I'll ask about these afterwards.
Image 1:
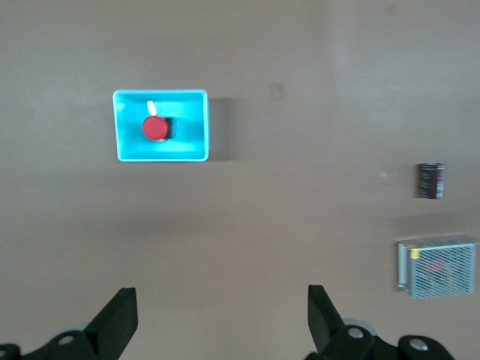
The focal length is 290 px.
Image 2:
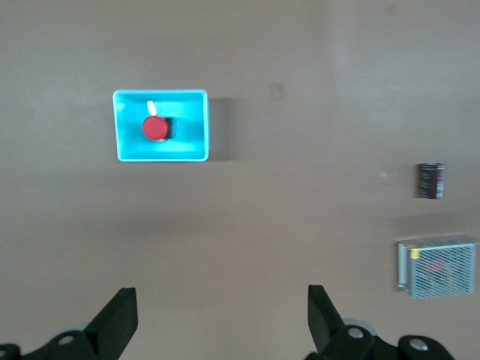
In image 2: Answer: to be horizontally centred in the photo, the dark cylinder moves left.
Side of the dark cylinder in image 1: right.
